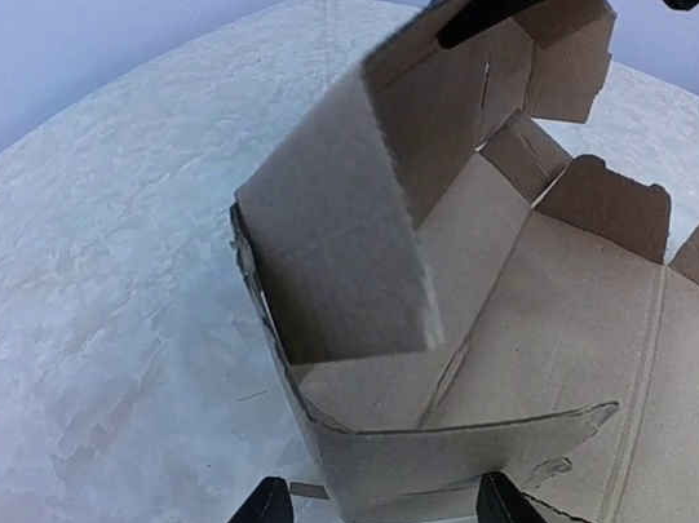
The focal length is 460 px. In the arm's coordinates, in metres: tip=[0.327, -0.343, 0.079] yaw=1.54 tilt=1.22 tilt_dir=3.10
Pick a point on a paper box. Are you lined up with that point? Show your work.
Paper box: at (474, 313)
Where the gripper would land, going straight down: (382, 495)
Gap right in the image ≈ 0.047 m
Gap up in the image ≈ 0.104 m
Image right, in the arm's axes = (cos(yaw), sin(yaw)) = (cos(1.54), sin(1.54)) = (0.031, 1.000)
Image up, in the arm's axes = (-sin(yaw), cos(yaw)) = (-1.000, 0.031)
Move = gap right × image right + gap up × image up = 0.047 × (0.031, 1.000) + 0.104 × (-1.000, 0.031) = (-0.103, 0.050) m
Target = tip + move = (0.327, -0.343) + (-0.103, 0.050) = (0.224, -0.293) m
Distance to move = √((-0.103)² + 0.050²) = 0.114 m
Lined up (within 0.02 m)? 0.114 ≥ 0.02, so no
